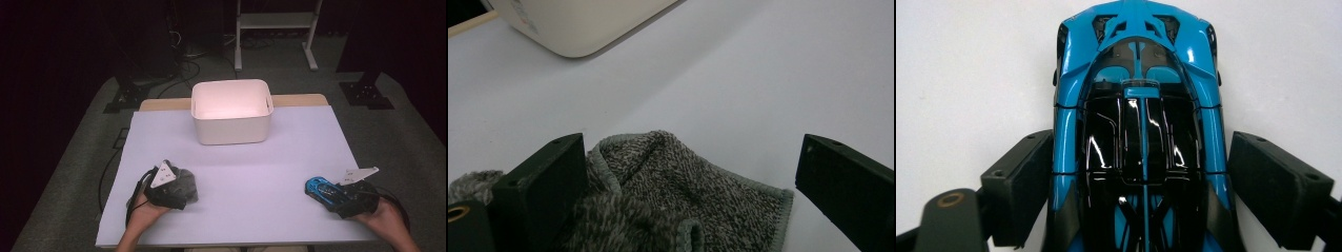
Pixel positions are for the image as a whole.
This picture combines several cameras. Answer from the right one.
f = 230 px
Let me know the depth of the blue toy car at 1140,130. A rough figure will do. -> 7 cm
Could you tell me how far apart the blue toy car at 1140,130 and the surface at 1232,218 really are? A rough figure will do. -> 4 cm
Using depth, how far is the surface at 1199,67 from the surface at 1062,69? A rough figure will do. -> 5 cm
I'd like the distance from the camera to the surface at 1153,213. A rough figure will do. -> 7 cm
